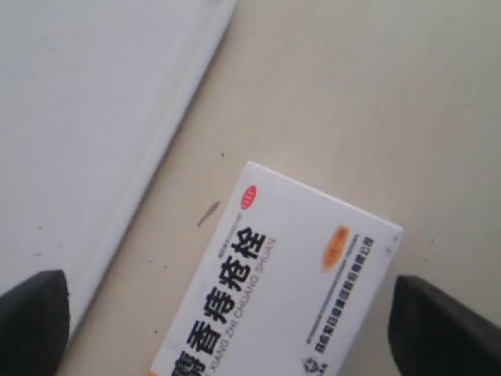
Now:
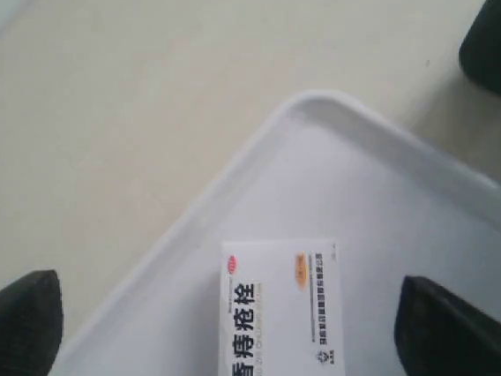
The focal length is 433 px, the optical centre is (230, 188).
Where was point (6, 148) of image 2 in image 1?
out of view
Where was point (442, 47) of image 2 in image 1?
out of view
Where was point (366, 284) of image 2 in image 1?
[28, 45]
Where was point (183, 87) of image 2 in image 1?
out of view
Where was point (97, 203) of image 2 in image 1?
out of view
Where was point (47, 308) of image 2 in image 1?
on the gripper
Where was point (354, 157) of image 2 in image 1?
out of view
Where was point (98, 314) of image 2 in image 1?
out of view
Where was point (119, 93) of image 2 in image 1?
out of view
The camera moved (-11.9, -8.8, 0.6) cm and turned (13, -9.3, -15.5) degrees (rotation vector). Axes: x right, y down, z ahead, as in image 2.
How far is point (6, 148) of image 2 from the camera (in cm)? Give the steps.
Same point in image 1: out of view, so can't triangulate
Depth ≈ 33.4 cm
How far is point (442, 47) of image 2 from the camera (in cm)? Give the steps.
Same point in image 1: out of view, so can't triangulate
Depth ≈ 27.3 cm
